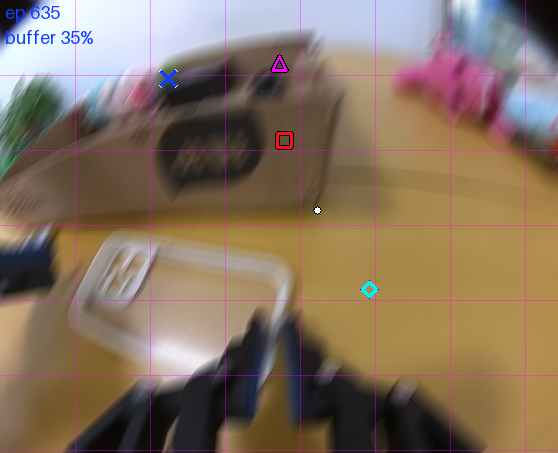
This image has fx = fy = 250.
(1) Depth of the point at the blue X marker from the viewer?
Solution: about 13.7 inches
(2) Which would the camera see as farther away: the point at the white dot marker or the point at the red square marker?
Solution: the point at the white dot marker
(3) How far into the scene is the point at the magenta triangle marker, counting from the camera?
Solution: about 14.6 inches
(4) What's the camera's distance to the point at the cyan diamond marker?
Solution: about 5.3 inches
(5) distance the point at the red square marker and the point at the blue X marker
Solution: about 14.3 inches
